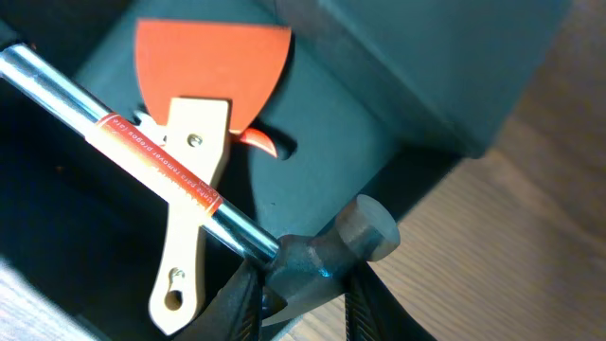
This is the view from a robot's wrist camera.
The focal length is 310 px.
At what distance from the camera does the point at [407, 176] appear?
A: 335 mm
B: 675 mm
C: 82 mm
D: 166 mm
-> D
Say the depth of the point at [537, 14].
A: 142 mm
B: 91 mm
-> A
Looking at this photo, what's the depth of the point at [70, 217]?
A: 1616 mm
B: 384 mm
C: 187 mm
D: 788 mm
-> C
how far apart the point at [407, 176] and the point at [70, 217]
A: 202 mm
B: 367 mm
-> A
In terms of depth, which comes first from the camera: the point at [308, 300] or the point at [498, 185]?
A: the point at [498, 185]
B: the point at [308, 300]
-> B
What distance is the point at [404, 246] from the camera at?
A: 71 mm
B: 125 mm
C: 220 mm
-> C
